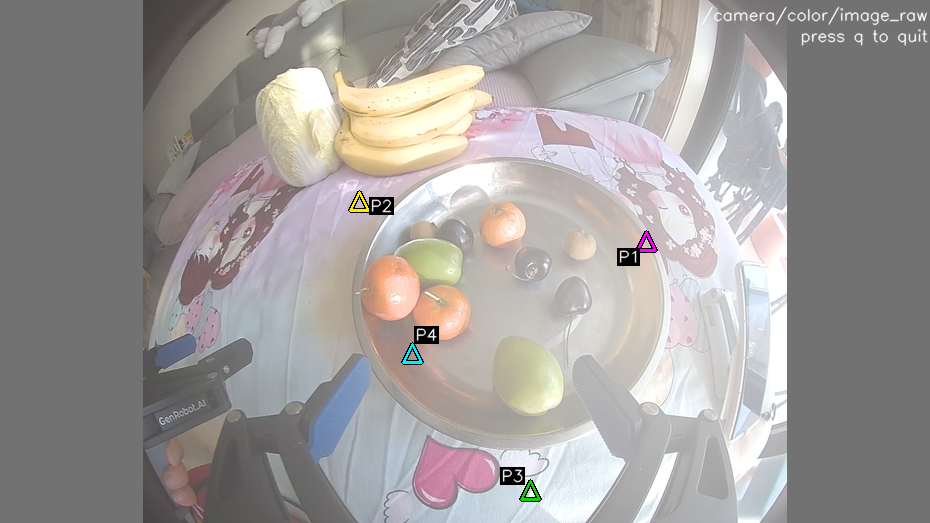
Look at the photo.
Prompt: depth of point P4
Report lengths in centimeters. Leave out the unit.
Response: 16.2

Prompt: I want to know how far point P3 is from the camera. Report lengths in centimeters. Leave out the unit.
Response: 11.1

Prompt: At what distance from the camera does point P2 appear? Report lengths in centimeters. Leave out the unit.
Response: 24.6

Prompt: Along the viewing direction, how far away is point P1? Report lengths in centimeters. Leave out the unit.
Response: 16.2

